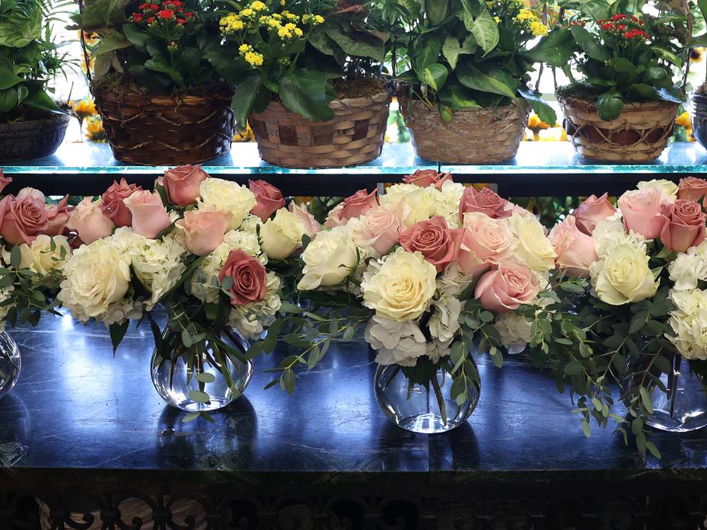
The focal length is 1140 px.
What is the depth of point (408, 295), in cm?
138.5
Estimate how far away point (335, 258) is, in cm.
145.1
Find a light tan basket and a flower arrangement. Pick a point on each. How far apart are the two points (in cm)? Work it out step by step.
Light tan basket: pixel (323, 135), depth ~ 183.5 cm
Flower arrangement: pixel (681, 302), depth ~ 142.3 cm
Difference across the image ~ 51.6 cm
Depth difference = 183.5 - 142.3 = 41.2 cm
Straight-line distance = sqrt(difference across the image**2 + depth difference**2) = sqrt(51.6**2 + 41.2**2) = 66.0 cm
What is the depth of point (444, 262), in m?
1.427
